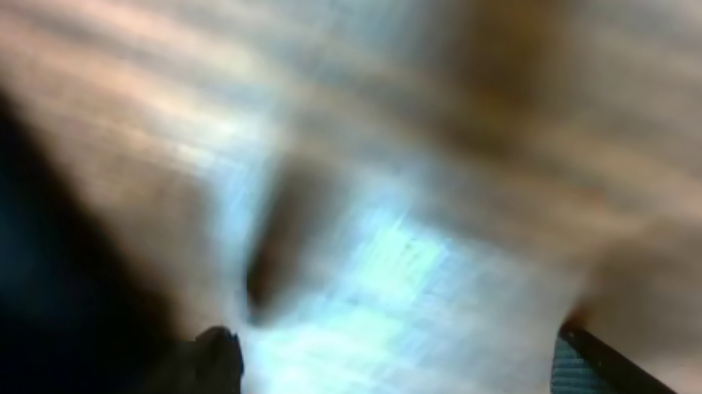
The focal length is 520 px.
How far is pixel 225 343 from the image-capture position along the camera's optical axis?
0.092 m

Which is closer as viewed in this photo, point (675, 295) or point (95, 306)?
point (675, 295)

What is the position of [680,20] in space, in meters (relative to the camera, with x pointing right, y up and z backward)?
(0.044, 0.024, -0.065)

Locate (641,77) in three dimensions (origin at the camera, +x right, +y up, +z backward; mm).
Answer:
(41, 17, -69)

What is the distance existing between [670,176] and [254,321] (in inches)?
3.14

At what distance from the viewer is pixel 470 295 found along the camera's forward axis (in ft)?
0.307

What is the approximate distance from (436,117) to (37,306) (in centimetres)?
8.6

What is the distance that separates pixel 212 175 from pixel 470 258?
47 mm

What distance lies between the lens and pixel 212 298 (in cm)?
10.6

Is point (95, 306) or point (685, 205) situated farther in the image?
point (95, 306)

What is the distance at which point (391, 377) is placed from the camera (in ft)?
0.351

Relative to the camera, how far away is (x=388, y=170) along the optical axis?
85 millimetres

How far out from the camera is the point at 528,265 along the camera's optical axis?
8.8cm

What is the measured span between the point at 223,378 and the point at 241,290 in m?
0.018

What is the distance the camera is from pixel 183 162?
92mm

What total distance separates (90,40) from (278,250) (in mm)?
46

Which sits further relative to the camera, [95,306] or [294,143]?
[95,306]

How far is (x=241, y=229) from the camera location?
0.316ft

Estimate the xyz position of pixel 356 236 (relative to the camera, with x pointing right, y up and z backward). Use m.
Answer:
(0.001, -0.007, -0.092)

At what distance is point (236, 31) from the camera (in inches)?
3.08
